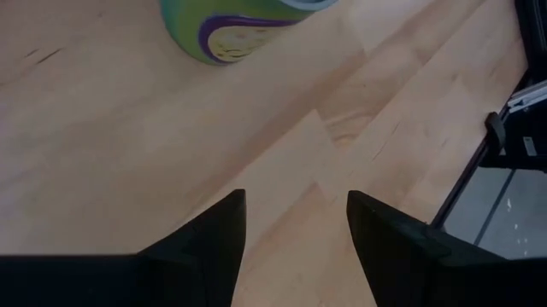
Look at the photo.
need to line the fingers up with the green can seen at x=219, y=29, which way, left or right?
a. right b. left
b
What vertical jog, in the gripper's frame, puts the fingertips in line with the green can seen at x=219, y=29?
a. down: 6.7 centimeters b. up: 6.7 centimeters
b
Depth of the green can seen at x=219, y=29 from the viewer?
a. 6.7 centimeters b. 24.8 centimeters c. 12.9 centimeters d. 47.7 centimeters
c
